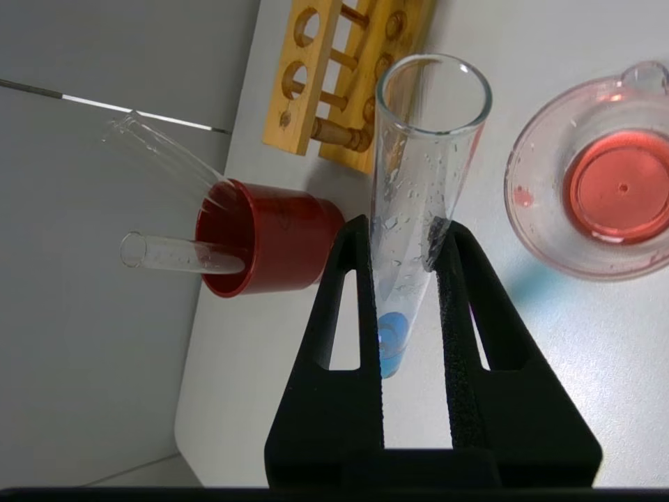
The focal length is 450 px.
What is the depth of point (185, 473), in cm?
60.0
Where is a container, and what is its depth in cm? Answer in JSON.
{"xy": [534, 208], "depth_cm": 25.0}
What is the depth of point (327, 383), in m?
0.081
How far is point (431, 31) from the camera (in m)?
0.303
